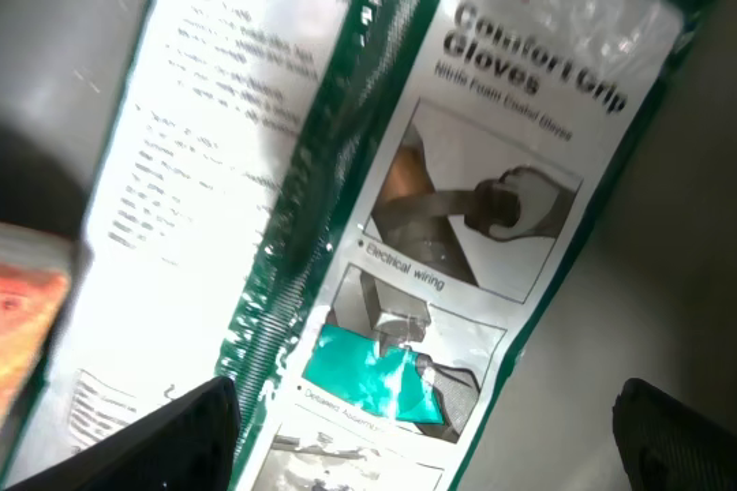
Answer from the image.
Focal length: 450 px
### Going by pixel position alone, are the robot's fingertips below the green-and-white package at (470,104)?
Yes.

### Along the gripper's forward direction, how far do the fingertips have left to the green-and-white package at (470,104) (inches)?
Around 2.0 in forward.

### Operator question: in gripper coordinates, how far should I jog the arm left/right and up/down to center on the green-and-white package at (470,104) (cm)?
Go 1.3 cm to the right and 5.4 cm up.

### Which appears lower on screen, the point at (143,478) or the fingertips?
In the photo, the point at (143,478) appears lower than the fingertips.

